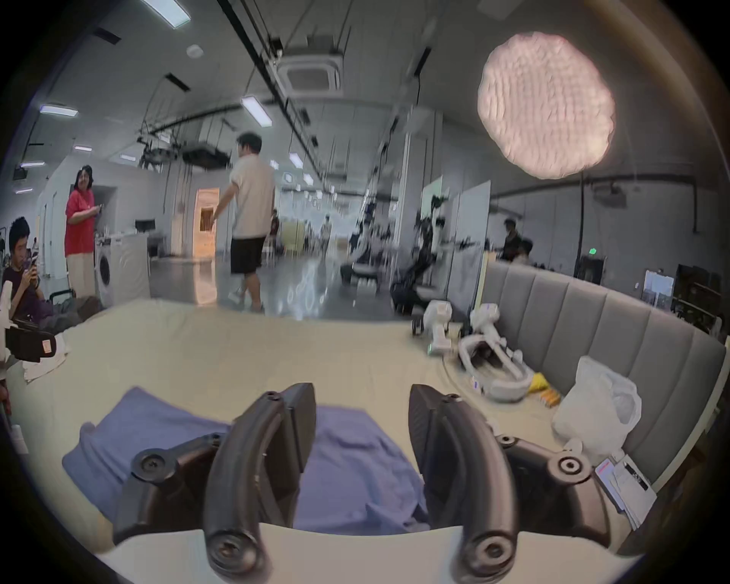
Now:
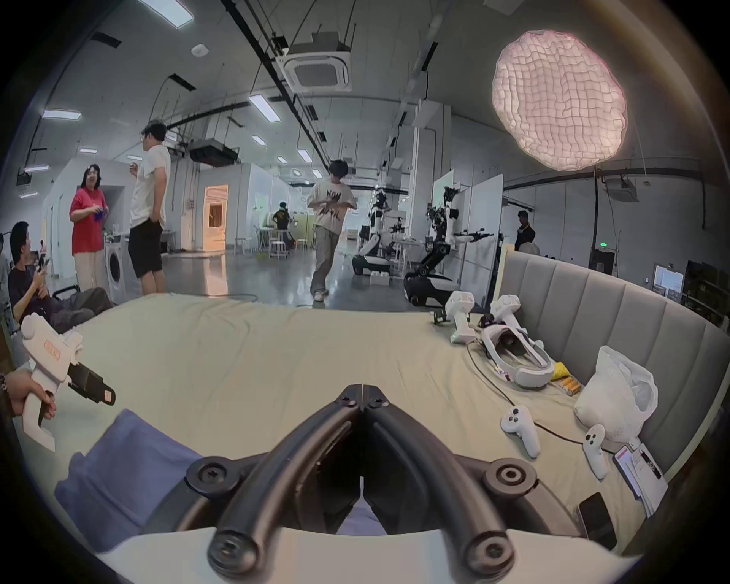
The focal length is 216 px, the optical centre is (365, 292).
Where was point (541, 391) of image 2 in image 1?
[517, 404]
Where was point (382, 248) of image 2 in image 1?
[372, 255]
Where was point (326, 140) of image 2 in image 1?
[318, 145]
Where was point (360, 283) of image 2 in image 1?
[347, 291]
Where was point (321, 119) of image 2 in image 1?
[313, 124]
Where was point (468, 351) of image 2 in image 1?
[443, 363]
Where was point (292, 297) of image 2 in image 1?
[282, 305]
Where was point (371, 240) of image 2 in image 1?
[359, 248]
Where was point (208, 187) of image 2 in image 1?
[199, 190]
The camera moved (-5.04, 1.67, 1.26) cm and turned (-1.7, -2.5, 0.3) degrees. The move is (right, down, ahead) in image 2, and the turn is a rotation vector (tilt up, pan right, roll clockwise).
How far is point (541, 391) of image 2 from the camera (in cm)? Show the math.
In image 1: (517, 404)
Lens distortion: too large to triangulate
Depth by eye ~ 43.8 cm
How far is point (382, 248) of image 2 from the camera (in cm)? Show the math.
In image 1: (372, 255)
Lens distortion: small
Without the rotation = (372, 255) rotated by (1.7, 2.5, -0.3) degrees = (381, 248)
Disparity in x = 381 - 382 = -1 px, too small to triangulate
Depth by eye ~ 422.8 cm
